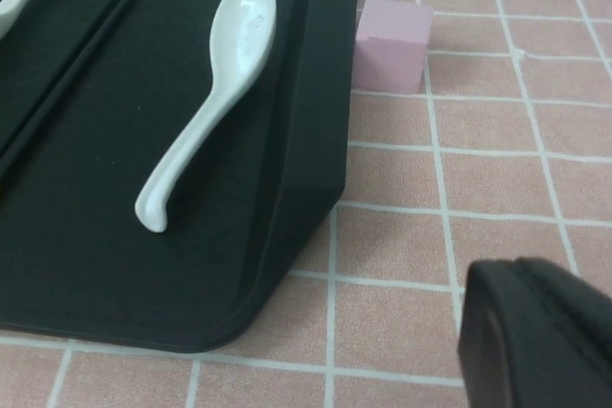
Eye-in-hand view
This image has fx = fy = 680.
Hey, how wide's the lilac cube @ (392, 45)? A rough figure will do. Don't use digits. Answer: four centimetres
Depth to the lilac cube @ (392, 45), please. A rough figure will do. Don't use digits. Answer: thirty-six centimetres
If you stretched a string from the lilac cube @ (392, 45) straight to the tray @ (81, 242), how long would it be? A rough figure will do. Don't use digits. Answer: nineteen centimetres
